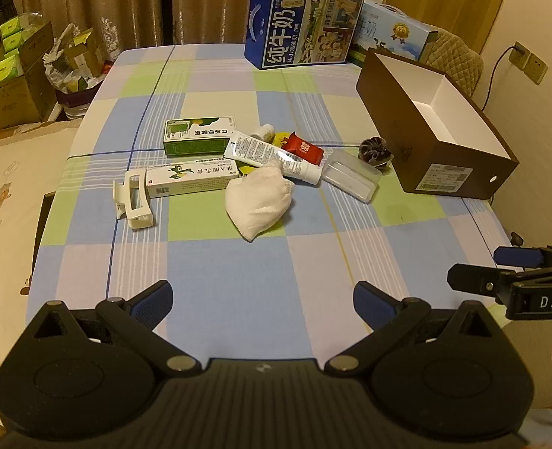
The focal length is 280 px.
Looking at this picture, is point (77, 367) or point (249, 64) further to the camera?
point (249, 64)

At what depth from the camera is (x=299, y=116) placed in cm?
50.9

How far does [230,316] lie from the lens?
0.287 metres

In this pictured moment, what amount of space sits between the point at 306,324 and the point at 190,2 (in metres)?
1.650

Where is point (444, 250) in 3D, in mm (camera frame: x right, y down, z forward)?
(266, 43, 381)

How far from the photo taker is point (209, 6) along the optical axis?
118.2 cm

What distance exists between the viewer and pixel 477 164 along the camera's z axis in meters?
0.378

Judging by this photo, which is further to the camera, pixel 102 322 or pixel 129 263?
pixel 129 263

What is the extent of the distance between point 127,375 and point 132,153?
42.4 centimetres

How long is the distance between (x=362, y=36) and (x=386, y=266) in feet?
2.163

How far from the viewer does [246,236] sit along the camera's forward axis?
335mm

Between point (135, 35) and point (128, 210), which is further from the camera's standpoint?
point (135, 35)

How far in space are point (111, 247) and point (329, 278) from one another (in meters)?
0.273

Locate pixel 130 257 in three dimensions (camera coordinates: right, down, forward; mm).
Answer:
(-176, 41, 302)

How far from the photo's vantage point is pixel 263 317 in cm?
29.2

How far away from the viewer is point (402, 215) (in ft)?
1.337

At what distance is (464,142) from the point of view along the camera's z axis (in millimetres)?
537
